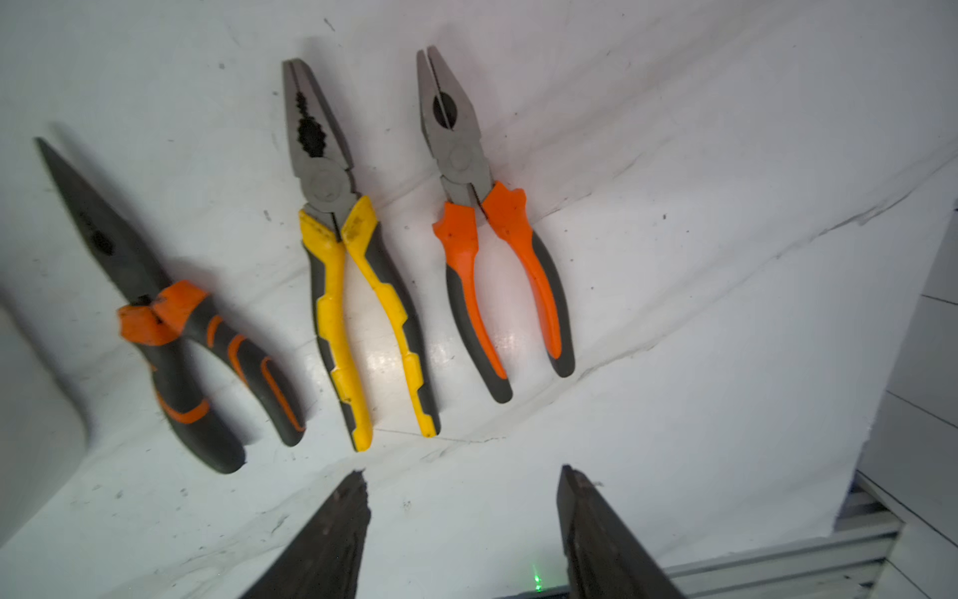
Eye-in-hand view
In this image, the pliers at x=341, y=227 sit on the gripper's left.
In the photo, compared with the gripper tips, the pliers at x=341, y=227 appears higher.
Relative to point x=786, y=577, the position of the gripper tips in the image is higher.
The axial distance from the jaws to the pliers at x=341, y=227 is 8.5 cm.
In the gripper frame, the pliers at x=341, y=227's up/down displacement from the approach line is 4.8 cm up.
